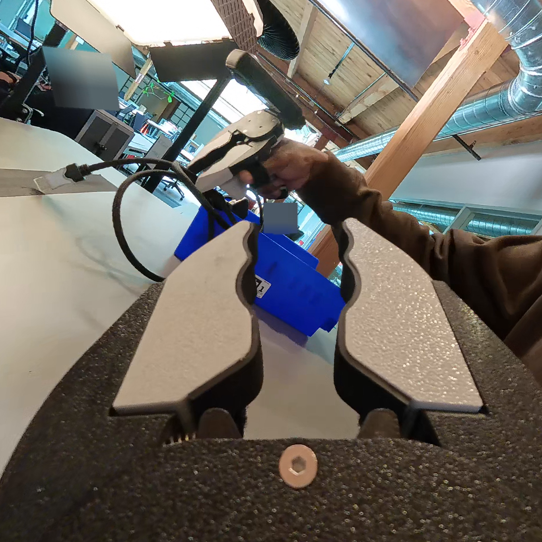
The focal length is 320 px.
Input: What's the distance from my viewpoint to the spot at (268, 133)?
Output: Looking through the camera, the spot at (268, 133) is about 0.392 meters away.
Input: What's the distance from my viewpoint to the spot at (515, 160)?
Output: Looking through the camera, the spot at (515, 160) is about 2.782 meters away.
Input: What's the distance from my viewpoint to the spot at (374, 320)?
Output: Looking through the camera, the spot at (374, 320) is about 0.079 meters away.
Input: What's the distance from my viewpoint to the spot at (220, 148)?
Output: Looking through the camera, the spot at (220, 148) is about 0.423 meters away.
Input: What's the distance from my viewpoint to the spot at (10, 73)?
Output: Looking through the camera, the spot at (10, 73) is about 2.060 meters away.
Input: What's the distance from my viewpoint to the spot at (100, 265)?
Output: Looking through the camera, the spot at (100, 265) is about 0.337 meters away.
